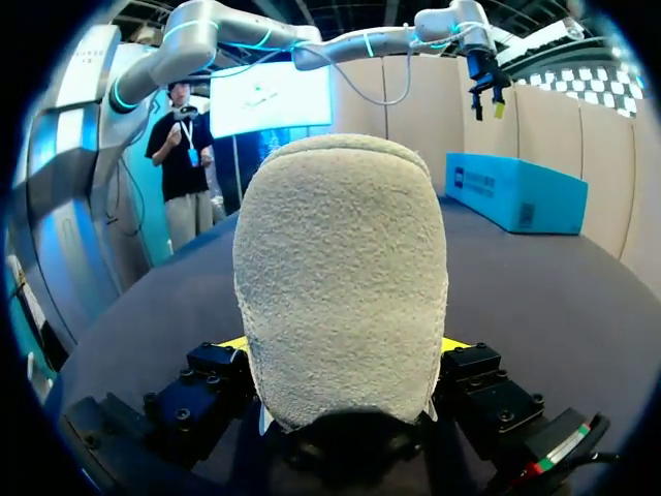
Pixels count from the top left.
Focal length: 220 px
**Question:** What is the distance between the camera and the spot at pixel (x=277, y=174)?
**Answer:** Close to 54 millimeters.

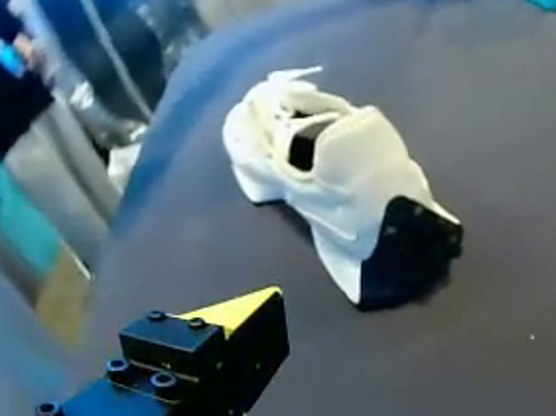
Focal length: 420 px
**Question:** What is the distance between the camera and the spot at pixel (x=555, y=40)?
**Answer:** Close to 360 millimeters.

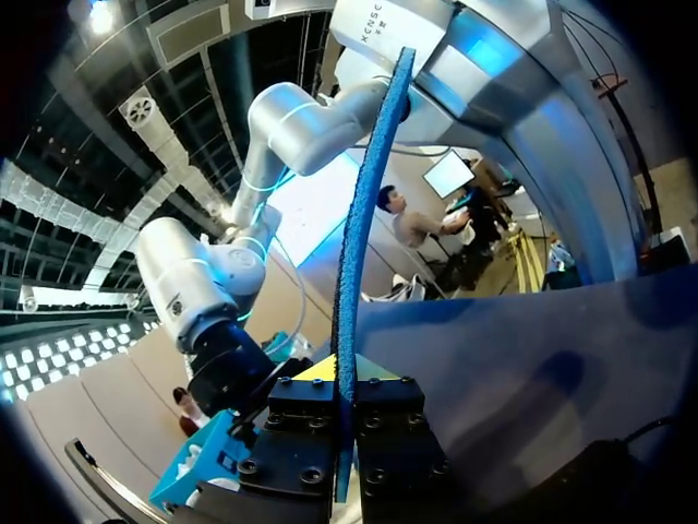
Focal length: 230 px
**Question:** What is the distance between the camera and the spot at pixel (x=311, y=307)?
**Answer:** Close to 2314 millimeters.

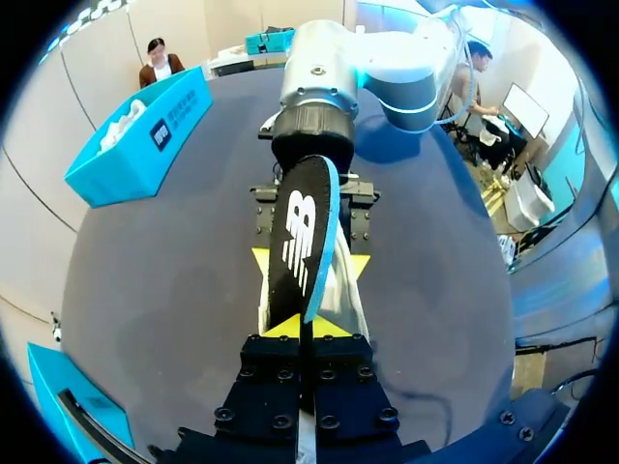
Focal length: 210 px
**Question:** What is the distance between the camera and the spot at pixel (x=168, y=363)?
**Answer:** Close to 184 millimeters.

